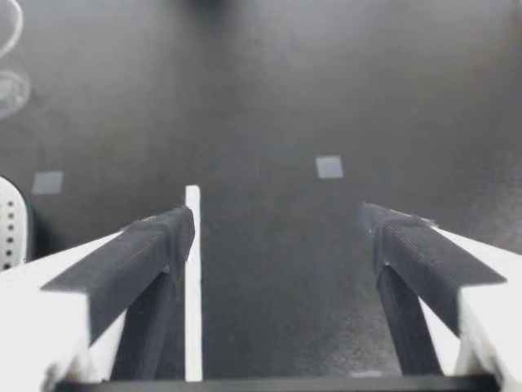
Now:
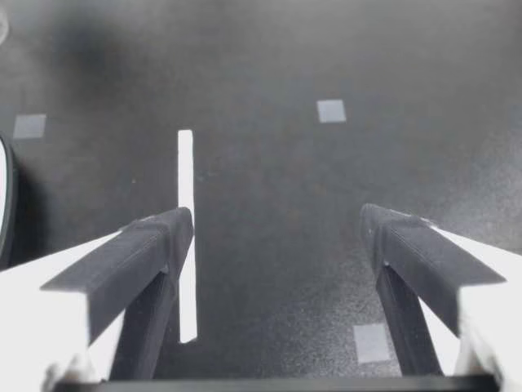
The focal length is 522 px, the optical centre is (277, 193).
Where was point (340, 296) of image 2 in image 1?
[339, 342]
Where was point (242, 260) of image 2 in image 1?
[245, 309]
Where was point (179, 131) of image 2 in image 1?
[187, 187]
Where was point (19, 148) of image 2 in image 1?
[38, 202]
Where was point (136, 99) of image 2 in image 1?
[147, 157]
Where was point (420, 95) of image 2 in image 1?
[411, 152]
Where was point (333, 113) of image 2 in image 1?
[331, 170]
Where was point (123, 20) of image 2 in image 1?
[136, 84]
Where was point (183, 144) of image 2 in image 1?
[191, 199]
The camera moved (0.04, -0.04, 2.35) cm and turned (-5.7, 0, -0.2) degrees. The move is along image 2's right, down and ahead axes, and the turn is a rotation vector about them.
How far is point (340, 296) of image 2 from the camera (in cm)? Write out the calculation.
Match in image 1: (339, 342)
Lens distortion: small
Corrected for the turn = (339, 342) rotated by (5.7, 0, 0.2) degrees = (337, 287)
Disparity in y = 287 - 296 = -9 px, too small to triangulate
Estimated depth ≈ 31.5 cm
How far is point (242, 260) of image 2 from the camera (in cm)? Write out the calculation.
Match in image 1: (245, 309)
Lens distortion: small
Corrected for the turn = (245, 309) rotated by (5.7, 0, 0.2) degrees = (245, 255)
Disparity in y = 255 - 260 = -5 px, too small to triangulate
Estimated depth ≈ 32.2 cm
